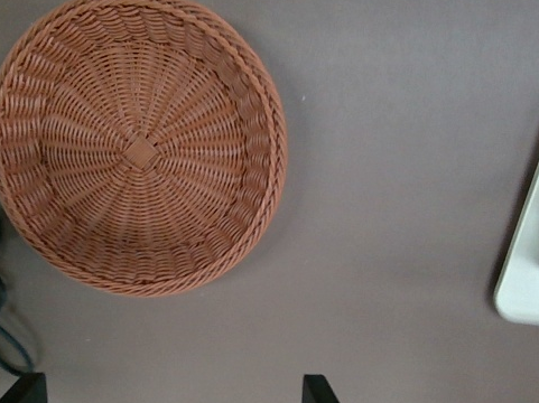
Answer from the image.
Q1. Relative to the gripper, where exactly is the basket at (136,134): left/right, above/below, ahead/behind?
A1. Left 6.3 cm, up 11.4 cm, forward 31.2 cm

